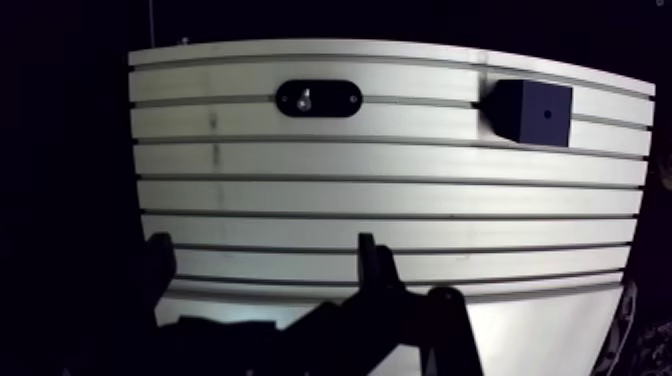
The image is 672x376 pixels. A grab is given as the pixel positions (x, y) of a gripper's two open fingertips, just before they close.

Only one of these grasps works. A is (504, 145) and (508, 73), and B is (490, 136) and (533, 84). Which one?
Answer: A

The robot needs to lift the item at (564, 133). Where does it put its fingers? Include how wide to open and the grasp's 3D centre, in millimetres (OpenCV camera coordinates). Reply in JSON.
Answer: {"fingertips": [[524, 145], [525, 75]], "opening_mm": 87, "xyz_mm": [238, -108, 420]}

